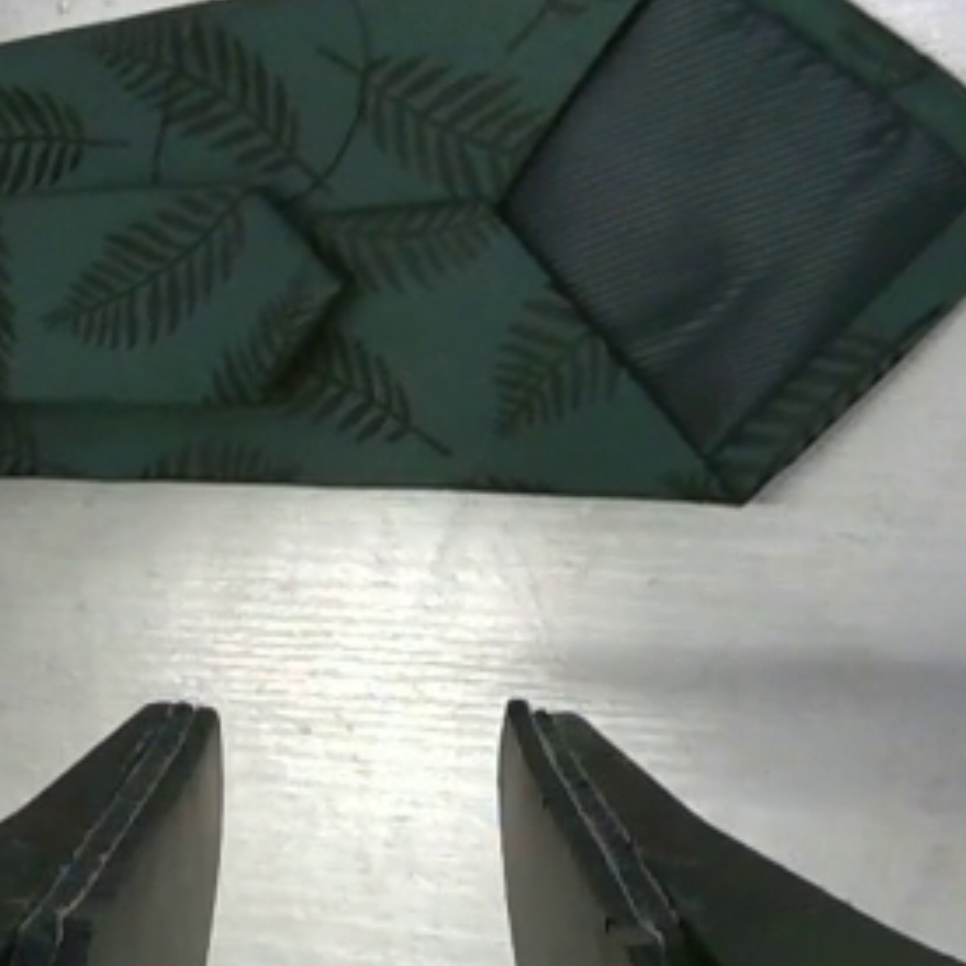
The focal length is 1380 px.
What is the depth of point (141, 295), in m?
0.214
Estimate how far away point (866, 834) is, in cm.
19.3
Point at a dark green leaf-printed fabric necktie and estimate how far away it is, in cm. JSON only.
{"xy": [582, 215], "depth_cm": 19.1}
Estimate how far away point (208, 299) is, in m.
0.211
